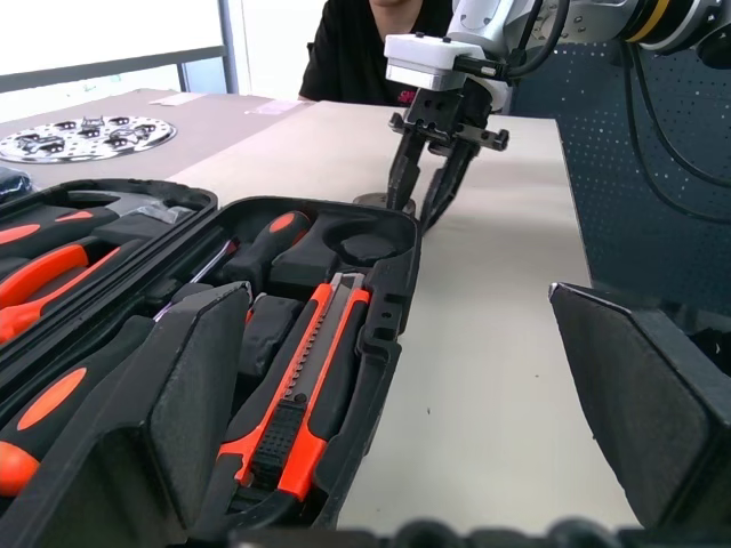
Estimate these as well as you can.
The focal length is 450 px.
### If you measured straight from the spot at (423, 45) to the spot at (640, 27) with a ruler, what would you get in centimeters?
The actual distance between the spot at (423, 45) and the spot at (640, 27) is close to 17.3 cm.

### If you measured straight from the spot at (53, 319) to the spot at (152, 484) with a ruler, what would you get in centimeters?
The actual distance between the spot at (53, 319) and the spot at (152, 484) is close to 17.2 cm.

### If you measured straight from the spot at (308, 313) to the spot at (250, 351) with a ruler, what would you get in centimeters?
The actual distance between the spot at (308, 313) and the spot at (250, 351) is close to 3.5 cm.

### Is the spot at (308, 313) at less than 50 cm from the camera? Write 1 for yes and 0 for no.
1

### How far back from the lens is the spot at (423, 45) in centimeters?
The spot at (423, 45) has a depth from the camera of 27.5 cm.

### Need depth of the spot at (53, 319) from the camera. Answer in centimeters.
From where the picture was taken, the spot at (53, 319) is about 19.7 cm away.

